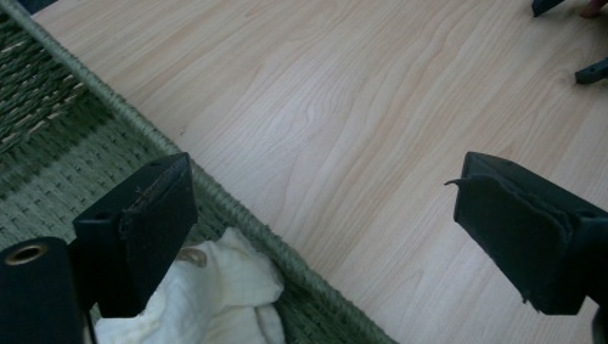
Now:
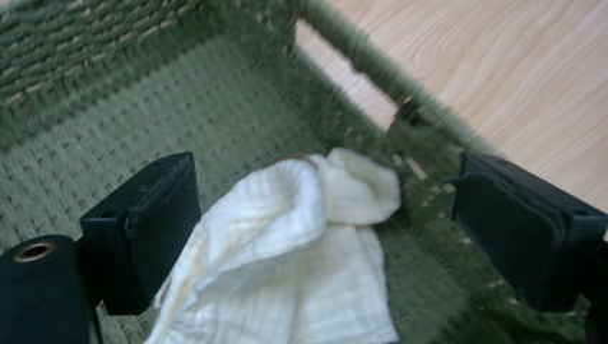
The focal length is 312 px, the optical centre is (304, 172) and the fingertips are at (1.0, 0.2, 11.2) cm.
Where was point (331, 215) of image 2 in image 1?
[229, 300]
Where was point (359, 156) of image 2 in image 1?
[244, 237]
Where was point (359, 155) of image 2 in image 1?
[244, 236]
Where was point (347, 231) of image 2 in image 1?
[246, 313]
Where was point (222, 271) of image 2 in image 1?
out of view
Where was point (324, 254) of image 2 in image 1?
[227, 341]
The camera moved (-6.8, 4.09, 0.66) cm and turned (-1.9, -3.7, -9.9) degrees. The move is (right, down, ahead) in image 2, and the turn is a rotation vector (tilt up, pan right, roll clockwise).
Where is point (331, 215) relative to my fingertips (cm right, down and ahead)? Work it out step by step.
In image 1: (229, 300)
Lens distortion: small
With the camera's turn undone = (229, 300) rotated by (1.9, 3.7, 9.9) degrees = (231, 274)
Shift in x = 231 − 331 = -100 px
Pixels from centre = 231 − 304 = -73 px
Depth = (focal length × move right − pixels from centre × move ahead) ÷ shift = (312 × (-6.8) − (-73) × 0.66) ÷ (-100) = (-2121.6 − (-48.18)) ÷ (-100) = -2073.42 ÷ (-100) = 20.7 cm
Right of the camera = (x − centre x) × depth ÷ focal length = (331 − 304) × 20.7 ÷ 312 = 1.8 cm
Down from the camera = (y − centre y) × depth ÷ focal length = (215 − 172) × 20.7 ÷ 312 = 2.9 cm
From the fingertips = (right, down, depth) − fingertips = (1.8, 2.9, 20.7) − (1.0, 0.2, 11.2) = (0.8, 2.7, 9.5) cm
Between the fingers? no
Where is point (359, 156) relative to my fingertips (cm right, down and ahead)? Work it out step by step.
In image 1: (244, 237)
Lens distortion: small
With the camera's turn undone = (244, 237) rotated by (1.9, 3.7, 9.9) degrees = (256, 216)
Shift in x = 256 − 359 = -103 px
Pixels from centre = 256 − 304 = -48 px
Depth = (focal length × move right − pixels from centre × move ahead) ÷ shift = (312 × (-6.8) − (-48) × 0.66) ÷ (-103) = (-2121.6 − (-31.68)) ÷ (-103) = -2089.92 ÷ (-103) = 20.3 cm
Right of the camera = (x − centre x) × depth ÷ focal length = (359 − 304) × 20.3 ÷ 312 = 3.6 cm
Down from the camera = (y − centre y) × depth ÷ focal length = (156 − 172) × 20.3 ÷ 312 = -1.0 cm
From the fingertips = (right, down, depth) − fingertips = (3.6, -1.0, 20.3) − (1.0, 0.2, 11.2) = (2.6, -1.2, 9.1) cm
Between the fingers? no
